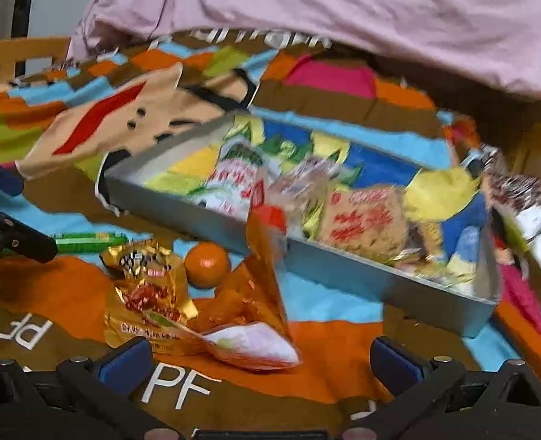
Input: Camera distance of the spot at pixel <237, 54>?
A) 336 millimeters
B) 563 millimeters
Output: B
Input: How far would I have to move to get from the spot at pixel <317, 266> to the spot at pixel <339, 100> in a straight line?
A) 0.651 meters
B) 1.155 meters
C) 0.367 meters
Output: C
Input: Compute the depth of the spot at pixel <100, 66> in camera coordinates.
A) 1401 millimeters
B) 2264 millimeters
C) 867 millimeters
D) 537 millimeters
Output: D
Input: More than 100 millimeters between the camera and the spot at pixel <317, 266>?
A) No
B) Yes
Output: B
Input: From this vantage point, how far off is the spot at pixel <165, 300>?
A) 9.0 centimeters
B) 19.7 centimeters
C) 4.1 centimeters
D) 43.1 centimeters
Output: B
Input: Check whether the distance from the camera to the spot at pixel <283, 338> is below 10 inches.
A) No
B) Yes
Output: B
